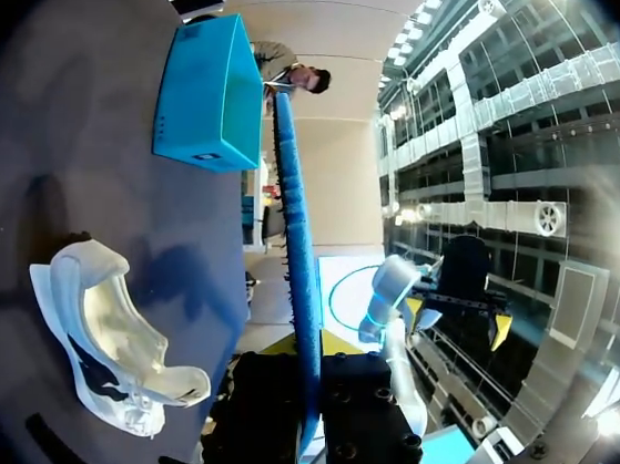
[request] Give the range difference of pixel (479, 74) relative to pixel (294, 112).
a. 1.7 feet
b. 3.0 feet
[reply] b
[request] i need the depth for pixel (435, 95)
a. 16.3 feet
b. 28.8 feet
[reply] a
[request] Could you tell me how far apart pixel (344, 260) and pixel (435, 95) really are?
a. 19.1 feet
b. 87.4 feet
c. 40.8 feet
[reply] a
